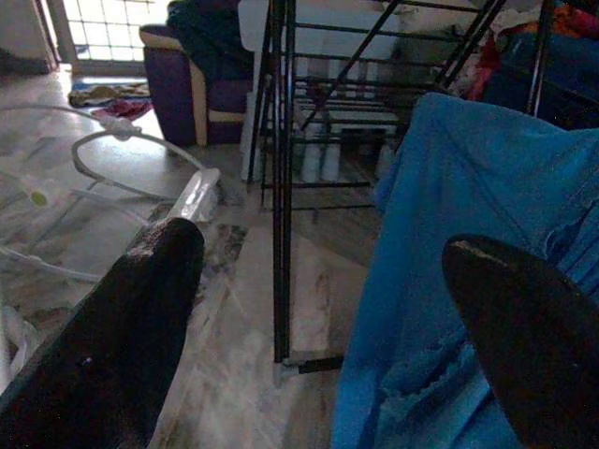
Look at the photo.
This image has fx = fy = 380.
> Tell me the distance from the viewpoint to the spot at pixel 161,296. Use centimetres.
Roughly 7.2 centimetres from the viewpoint.
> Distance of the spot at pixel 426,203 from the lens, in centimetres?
The camera is 40.8 centimetres from the spot at pixel 426,203.
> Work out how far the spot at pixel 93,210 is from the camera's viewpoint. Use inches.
Close to 47.5 inches.
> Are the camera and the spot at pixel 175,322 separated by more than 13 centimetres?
Nope
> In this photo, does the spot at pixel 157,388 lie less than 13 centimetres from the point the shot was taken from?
Yep
